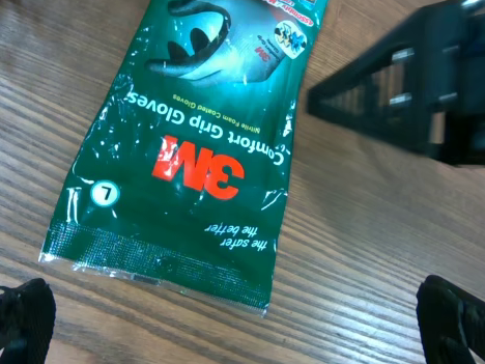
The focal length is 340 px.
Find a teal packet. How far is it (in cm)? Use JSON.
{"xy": [172, 203], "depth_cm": 21.0}
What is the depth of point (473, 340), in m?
0.070
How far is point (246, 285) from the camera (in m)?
0.219
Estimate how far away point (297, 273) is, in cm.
24.7
